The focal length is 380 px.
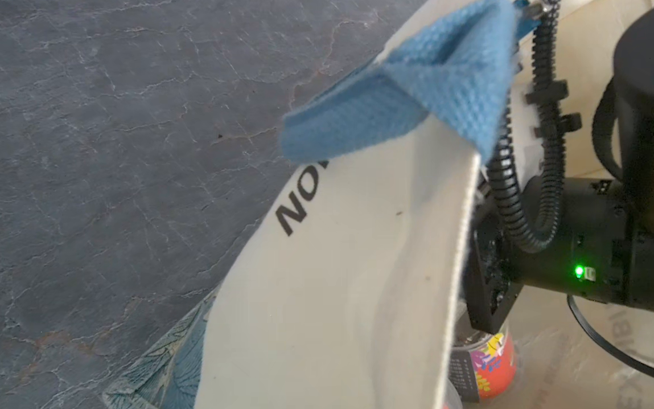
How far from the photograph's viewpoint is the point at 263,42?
40.7cm

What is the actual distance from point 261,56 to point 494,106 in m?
0.364

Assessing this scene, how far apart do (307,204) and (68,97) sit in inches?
11.76

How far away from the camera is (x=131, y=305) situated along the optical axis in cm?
28.8

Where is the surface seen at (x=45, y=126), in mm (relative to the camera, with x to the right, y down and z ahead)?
(-205, -55, 329)

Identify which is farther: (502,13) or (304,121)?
(304,121)

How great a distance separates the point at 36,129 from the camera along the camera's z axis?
0.327 m

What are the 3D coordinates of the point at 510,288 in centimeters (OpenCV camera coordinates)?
(9.9, 4.2, 19.0)

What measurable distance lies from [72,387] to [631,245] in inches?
12.47

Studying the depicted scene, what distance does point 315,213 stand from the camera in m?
0.123

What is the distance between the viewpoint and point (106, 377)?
0.880 feet

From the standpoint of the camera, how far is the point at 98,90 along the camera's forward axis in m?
0.349

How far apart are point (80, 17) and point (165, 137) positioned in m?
0.130

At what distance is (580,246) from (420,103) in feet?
0.404

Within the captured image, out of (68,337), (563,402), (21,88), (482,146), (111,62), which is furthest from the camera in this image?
(111,62)

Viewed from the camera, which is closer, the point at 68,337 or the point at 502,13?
the point at 502,13

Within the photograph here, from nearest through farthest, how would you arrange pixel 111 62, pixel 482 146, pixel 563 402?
pixel 482 146 → pixel 563 402 → pixel 111 62

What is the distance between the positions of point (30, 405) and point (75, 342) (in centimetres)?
3.7

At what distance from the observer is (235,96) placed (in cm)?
37.4

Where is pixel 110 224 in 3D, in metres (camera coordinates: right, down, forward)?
(-0.152, 0.014, 0.308)

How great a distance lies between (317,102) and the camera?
0.102 meters

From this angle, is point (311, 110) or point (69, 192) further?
point (69, 192)

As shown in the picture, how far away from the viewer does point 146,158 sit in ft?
1.093
